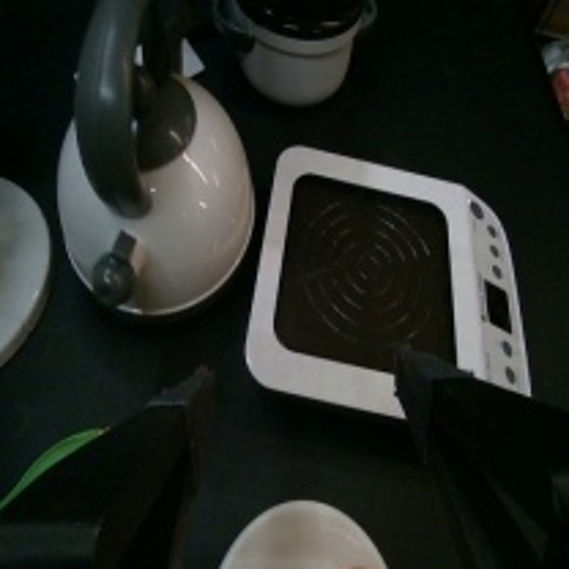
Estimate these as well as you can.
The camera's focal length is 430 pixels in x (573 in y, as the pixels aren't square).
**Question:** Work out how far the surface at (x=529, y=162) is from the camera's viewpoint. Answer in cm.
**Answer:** 40.2 cm

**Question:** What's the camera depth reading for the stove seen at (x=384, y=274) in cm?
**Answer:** 29.0 cm

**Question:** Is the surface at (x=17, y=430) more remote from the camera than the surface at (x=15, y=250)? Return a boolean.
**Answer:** false

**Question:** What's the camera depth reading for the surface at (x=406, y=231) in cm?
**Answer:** 30.8 cm

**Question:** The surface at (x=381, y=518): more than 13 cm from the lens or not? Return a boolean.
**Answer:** true

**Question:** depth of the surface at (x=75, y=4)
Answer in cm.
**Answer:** 44.0 cm

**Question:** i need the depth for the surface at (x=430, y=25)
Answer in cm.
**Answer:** 48.7 cm

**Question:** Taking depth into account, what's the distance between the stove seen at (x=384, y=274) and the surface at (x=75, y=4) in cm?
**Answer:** 37.6 cm

